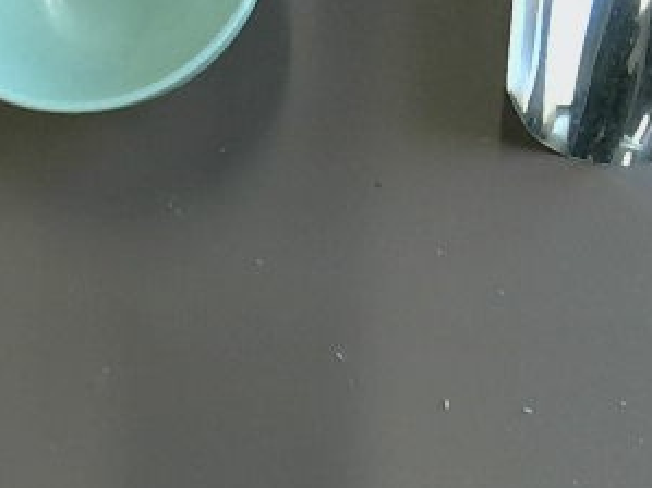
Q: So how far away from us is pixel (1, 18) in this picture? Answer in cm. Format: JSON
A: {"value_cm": 37.3}
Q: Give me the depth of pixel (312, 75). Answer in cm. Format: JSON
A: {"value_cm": 38.2}
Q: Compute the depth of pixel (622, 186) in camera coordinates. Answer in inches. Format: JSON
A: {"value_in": 14.5}
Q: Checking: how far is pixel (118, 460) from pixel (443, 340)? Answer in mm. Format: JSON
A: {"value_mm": 132}
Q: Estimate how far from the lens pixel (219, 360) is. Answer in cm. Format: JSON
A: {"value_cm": 38.1}
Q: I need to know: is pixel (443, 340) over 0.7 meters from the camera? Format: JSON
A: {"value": false}
